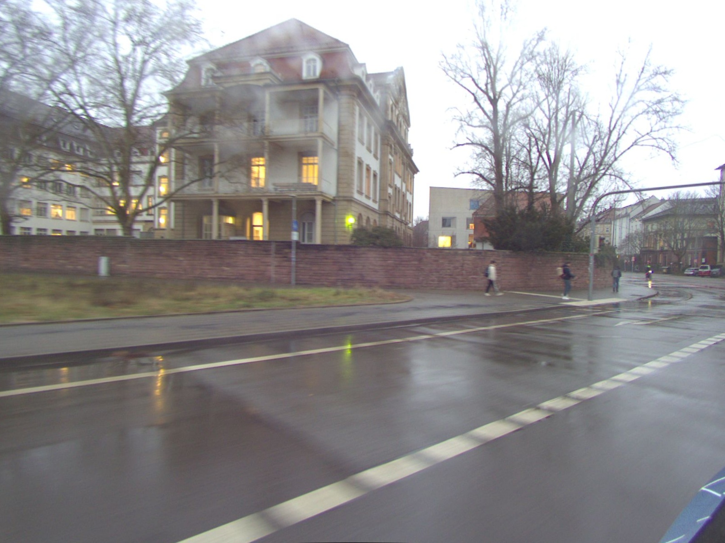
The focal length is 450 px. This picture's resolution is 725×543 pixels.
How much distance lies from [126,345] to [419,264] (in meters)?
18.5

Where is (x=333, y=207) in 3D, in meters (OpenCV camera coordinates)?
(-2.34, -5.03, 36.56)

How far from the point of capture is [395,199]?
53.8 metres

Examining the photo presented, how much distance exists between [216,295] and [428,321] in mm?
6828

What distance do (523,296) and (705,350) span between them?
44.3 ft

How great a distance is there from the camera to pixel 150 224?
221 ft

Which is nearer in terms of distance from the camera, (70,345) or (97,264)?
(70,345)

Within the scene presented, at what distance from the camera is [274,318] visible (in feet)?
36.8

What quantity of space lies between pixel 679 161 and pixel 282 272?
22.6 metres

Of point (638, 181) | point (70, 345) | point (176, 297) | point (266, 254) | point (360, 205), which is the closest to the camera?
point (70, 345)

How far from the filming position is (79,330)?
8700 mm

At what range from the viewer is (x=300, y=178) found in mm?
37340

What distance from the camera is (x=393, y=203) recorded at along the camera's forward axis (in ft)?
168

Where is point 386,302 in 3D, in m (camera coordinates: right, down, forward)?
(0.84, 1.05, 15.71)

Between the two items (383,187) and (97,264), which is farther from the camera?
(383,187)

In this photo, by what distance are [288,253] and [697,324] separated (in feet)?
58.2

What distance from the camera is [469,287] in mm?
25492

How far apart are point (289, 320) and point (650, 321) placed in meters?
10.7

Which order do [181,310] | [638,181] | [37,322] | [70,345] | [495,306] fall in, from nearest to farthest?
[70,345] < [37,322] < [181,310] < [495,306] < [638,181]

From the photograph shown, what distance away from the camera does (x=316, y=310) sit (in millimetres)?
13026

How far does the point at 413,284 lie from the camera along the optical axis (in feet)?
81.0

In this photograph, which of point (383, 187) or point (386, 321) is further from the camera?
point (383, 187)

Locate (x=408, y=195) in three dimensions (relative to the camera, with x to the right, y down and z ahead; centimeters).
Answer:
(688, -1096, 6701)
